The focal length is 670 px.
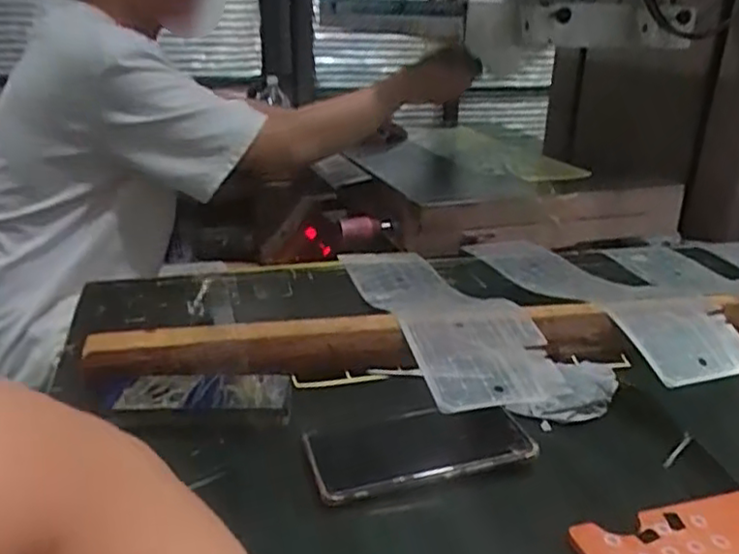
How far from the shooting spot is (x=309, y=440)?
0.512 m

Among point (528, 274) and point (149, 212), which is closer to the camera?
point (528, 274)

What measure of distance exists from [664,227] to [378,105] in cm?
55.4

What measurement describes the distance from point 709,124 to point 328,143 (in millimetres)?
696

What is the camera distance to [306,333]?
612 millimetres

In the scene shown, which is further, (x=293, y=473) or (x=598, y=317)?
(x=598, y=317)

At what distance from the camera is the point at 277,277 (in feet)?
2.738

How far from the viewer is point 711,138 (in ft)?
4.025

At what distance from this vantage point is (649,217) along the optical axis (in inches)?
46.04

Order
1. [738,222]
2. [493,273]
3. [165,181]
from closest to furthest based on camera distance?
[493,273] → [165,181] → [738,222]

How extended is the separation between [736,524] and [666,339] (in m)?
0.244

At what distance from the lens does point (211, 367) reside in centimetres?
57.8

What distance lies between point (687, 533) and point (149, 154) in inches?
35.24

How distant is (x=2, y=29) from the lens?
1.474 metres

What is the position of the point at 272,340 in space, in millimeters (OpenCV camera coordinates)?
(-87, 57, 602)

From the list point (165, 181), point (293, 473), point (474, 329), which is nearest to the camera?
point (293, 473)

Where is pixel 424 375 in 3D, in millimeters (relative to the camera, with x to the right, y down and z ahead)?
(49, 87, 590)

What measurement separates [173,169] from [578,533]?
0.830 m

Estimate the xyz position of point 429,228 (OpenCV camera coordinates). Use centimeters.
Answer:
(9.6, -7.8, 107.0)

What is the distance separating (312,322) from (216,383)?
11.1 cm

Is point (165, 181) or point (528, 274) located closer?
point (528, 274)

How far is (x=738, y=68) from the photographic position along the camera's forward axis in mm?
1101

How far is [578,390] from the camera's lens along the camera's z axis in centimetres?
56.4
